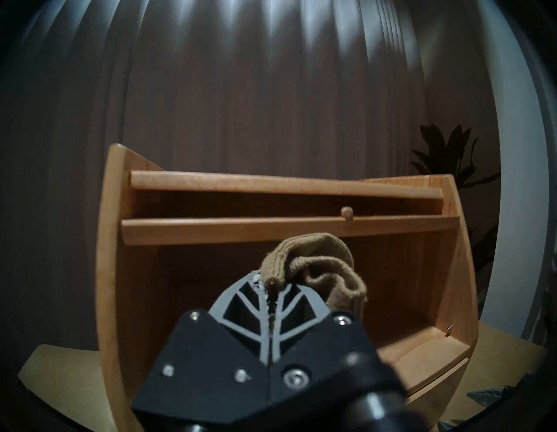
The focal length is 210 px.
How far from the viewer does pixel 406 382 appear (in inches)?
7.25

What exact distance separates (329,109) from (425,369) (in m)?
1.190

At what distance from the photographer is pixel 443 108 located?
4.238 ft

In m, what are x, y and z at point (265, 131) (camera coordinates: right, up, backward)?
(-0.047, 0.414, -1.039)

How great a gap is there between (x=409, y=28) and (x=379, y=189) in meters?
2.125

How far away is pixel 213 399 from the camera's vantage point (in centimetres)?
4.6

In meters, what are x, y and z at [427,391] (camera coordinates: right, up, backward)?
(0.167, -0.194, -0.178)

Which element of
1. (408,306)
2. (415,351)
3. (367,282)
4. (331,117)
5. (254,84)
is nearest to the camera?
(415,351)

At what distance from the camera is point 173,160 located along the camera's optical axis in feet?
2.948

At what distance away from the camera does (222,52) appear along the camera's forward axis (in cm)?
94.5

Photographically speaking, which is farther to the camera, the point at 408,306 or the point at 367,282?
the point at 367,282

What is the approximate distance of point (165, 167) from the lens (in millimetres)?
886

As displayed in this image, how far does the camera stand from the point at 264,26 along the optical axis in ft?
3.308

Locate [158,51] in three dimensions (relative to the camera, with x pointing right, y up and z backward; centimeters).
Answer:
(-54.5, 76.0, -83.8)

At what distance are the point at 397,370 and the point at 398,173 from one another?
53.03 inches

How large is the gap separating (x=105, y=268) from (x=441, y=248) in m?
0.380

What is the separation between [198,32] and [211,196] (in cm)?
116.9

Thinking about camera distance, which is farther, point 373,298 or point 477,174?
point 477,174

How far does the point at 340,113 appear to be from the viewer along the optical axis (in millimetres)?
1145

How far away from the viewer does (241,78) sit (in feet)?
3.241

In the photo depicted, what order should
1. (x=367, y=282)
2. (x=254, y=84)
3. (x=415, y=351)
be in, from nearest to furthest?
1. (x=415, y=351)
2. (x=367, y=282)
3. (x=254, y=84)

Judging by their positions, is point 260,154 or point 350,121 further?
point 350,121

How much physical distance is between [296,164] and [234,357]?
108.0cm
